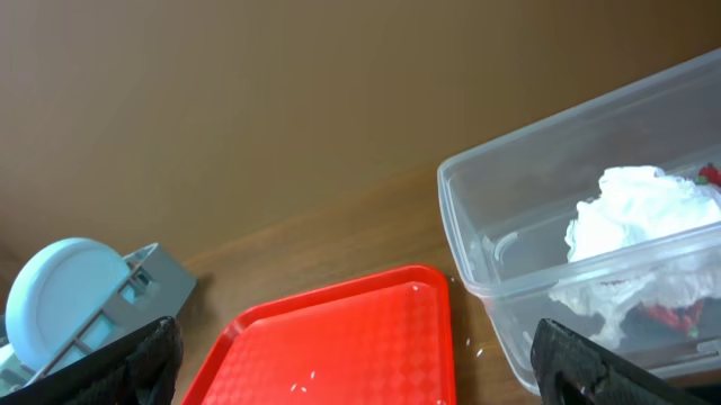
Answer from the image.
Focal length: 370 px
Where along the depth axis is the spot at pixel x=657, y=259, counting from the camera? About 18.1 centimetres.
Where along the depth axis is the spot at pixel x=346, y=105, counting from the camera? About 58.4 centimetres.
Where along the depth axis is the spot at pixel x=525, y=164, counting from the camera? About 35.1 centimetres.
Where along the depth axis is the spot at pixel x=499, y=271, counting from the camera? About 34.7 centimetres.
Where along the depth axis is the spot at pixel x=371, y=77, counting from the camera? About 55.7 centimetres.
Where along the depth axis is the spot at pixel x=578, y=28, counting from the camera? About 49.1 centimetres.
